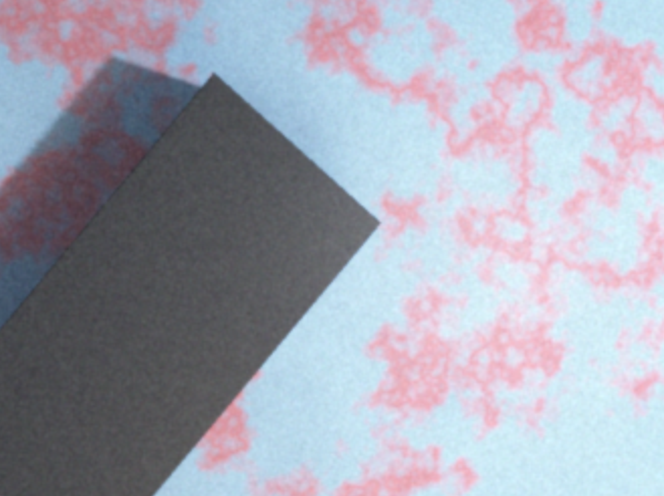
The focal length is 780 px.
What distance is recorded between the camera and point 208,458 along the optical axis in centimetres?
43.2

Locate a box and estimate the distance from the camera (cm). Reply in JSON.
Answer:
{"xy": [150, 323], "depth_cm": 36.4}

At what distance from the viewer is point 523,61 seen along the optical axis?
18.01 inches

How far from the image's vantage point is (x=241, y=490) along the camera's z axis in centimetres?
43.8

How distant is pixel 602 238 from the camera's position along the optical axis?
1.564 feet

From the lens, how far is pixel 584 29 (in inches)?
18.28

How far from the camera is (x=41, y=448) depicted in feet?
1.17
